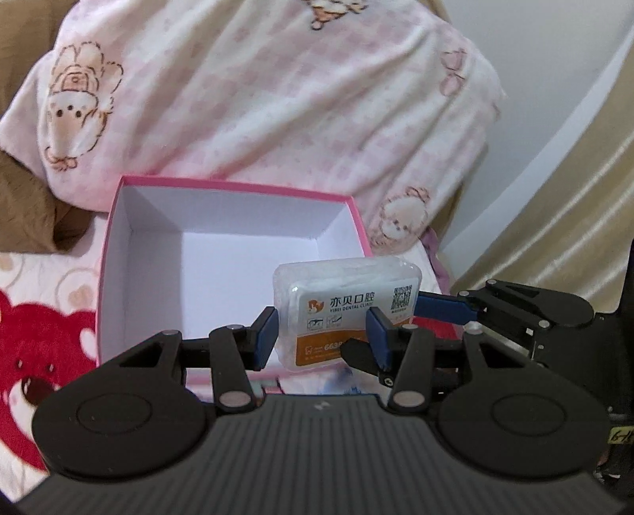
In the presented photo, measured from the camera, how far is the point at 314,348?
5.78 inches

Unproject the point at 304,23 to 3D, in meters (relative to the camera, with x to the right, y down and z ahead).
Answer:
(-0.016, -0.227, 0.241)

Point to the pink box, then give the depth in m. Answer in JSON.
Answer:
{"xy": [234, 262], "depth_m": 0.378}

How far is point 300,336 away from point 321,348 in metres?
0.014

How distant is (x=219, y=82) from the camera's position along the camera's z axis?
25.5 centimetres

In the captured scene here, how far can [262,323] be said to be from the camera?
12.0 cm

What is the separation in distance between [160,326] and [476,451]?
336 mm

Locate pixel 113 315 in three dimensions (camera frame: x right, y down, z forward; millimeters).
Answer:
(-196, 67, 226)

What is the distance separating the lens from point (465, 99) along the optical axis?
1.131 feet

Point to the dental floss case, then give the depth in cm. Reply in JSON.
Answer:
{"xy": [347, 313], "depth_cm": 14.9}

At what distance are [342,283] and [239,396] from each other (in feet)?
0.300

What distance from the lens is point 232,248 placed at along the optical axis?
0.386 metres

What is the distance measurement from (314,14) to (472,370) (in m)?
0.324

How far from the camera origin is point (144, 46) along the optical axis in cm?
19.3

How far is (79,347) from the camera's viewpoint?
23.3cm

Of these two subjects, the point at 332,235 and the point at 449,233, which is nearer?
the point at 332,235

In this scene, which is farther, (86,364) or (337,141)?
(337,141)

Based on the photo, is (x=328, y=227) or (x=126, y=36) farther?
(x=328, y=227)

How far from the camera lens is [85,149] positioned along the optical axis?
0.224m
